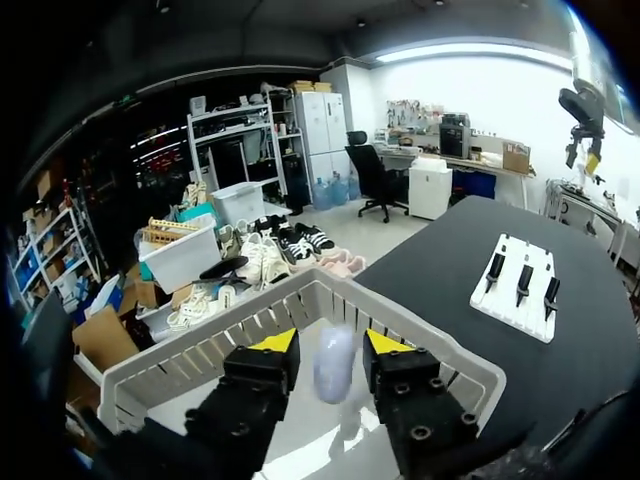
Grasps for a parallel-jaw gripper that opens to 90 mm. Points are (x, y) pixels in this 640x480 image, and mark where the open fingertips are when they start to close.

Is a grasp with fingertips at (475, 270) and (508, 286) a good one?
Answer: Yes

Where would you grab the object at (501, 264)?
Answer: [[482, 270], [503, 280]]

